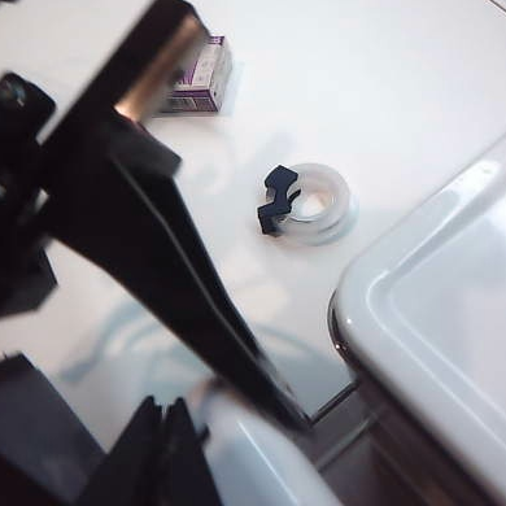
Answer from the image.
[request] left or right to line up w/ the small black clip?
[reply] Right.
